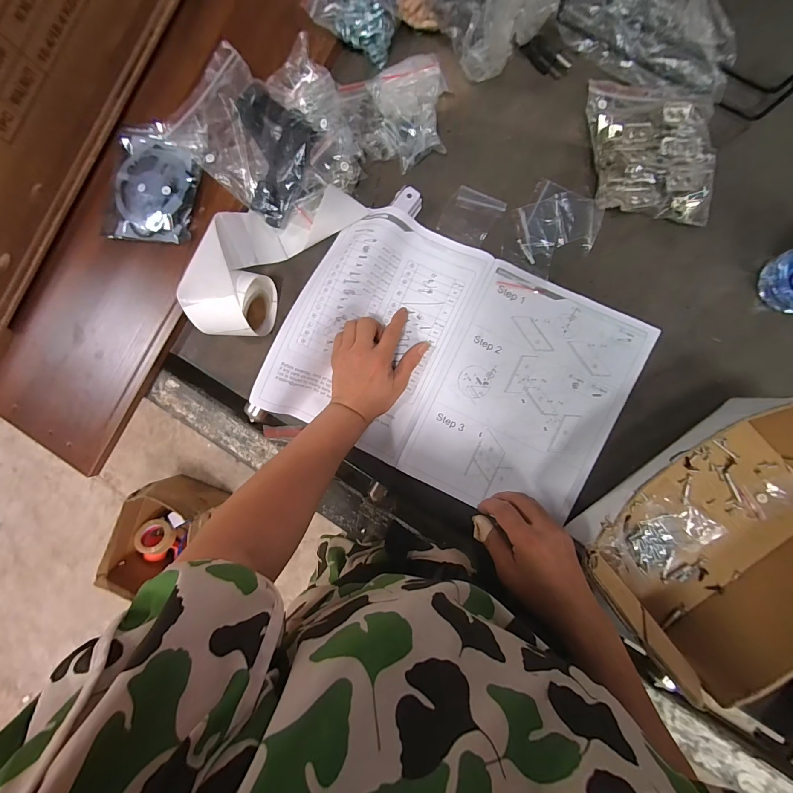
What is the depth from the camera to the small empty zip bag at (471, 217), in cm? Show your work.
Edges: (444, 206), (492, 227)
Real size across the view ≈ 6.2 cm
Size in the image = √((492 − 444)² + (227 − 206)²) = 52 px
Focal length ≈ 340 px
Depth = focal length × real size / size in the image = 340 × 6.2 / 52 = 40.5 cm
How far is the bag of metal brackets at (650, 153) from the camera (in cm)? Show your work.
Edges: (653, 90), (653, 218)
Real size across the view ≈ 14.3 cm
Size in the image = 218 − 90 = 128 px
Depth = focal length × real size / size in the image = 340 × 14.3 / 128 = 38.0 cm
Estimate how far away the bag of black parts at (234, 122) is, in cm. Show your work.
Edges: (197, 85), (322, 185)
Real size across the view ≈ 19.2 cm
Size in the image = √((322 − 197)² + (185 − 85)²) = 160 px
Depth = focal length × real size / size in the image = 340 × 19.2 / 160 = 40.8 cm
